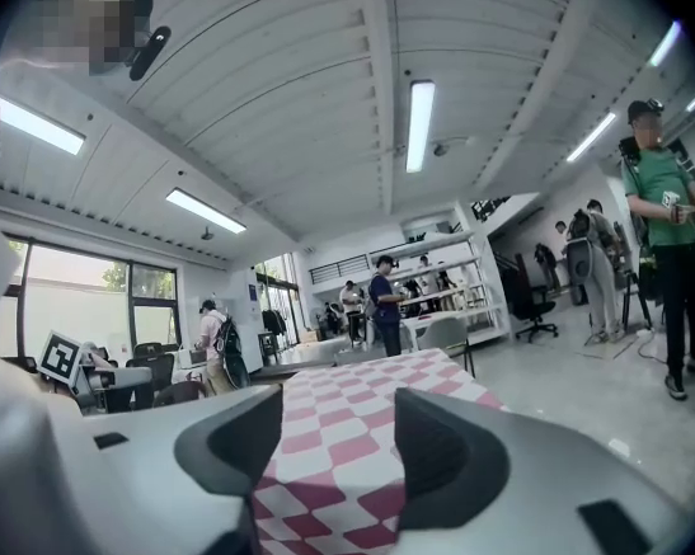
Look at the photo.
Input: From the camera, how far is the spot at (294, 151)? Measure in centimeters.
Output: 197 centimeters
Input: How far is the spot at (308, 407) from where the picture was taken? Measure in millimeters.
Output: 469 millimeters
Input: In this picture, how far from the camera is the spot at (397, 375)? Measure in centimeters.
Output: 59 centimeters
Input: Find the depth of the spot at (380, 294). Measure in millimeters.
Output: 2244 millimeters
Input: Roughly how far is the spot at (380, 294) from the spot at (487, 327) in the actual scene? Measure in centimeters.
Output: 261 centimeters
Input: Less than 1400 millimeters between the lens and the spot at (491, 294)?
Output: no
